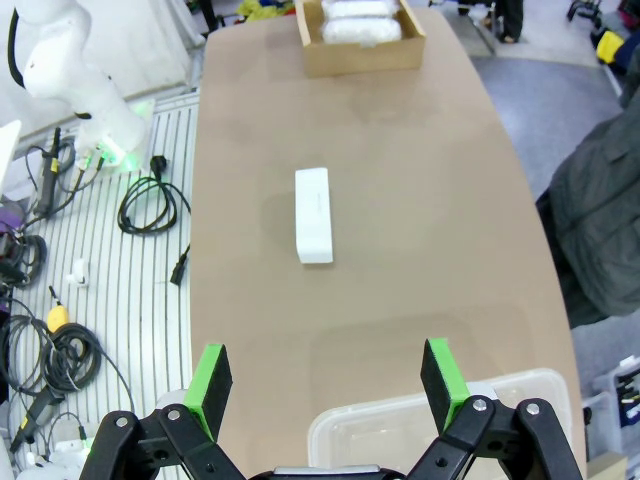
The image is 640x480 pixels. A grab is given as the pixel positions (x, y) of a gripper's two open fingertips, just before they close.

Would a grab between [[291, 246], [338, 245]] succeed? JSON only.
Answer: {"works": false, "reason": "off_balance"}

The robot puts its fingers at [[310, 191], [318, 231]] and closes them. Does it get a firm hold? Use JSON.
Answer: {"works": false, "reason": "too_narrow"}

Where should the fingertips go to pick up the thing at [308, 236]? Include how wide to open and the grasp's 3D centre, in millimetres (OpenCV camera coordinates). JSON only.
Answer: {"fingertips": [[292, 218], [336, 215]], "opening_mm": 66, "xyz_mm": [-9, -45, 535]}

